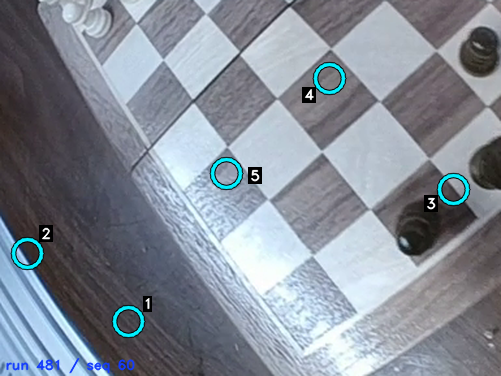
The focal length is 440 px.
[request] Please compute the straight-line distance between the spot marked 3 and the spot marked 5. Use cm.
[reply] 9.5
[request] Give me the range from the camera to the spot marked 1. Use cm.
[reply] 25.5
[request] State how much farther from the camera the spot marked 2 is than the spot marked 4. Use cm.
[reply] 12.2
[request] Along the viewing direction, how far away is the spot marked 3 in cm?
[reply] 15.4
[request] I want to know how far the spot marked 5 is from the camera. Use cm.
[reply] 19.3
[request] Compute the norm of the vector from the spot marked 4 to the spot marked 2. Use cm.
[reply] 24.9
